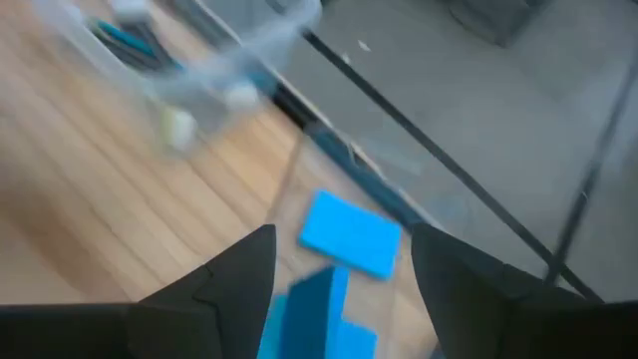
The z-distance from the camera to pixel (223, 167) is 35.3cm.
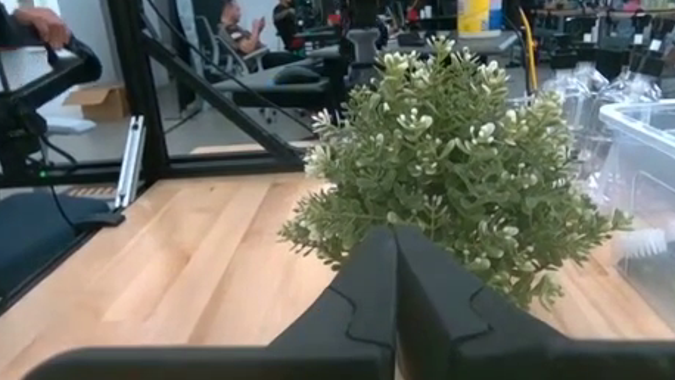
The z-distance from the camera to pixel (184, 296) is 46.0cm.
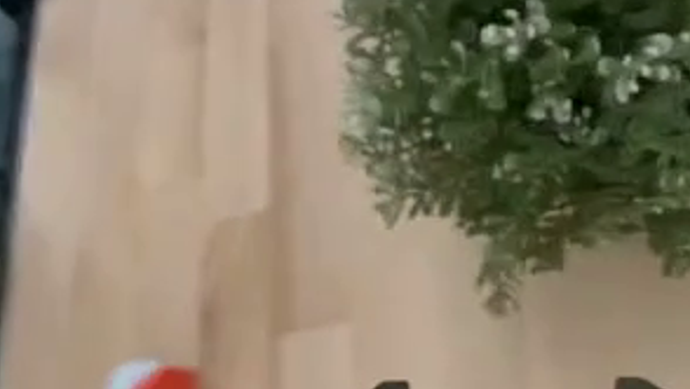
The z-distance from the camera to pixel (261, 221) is 45.1cm.
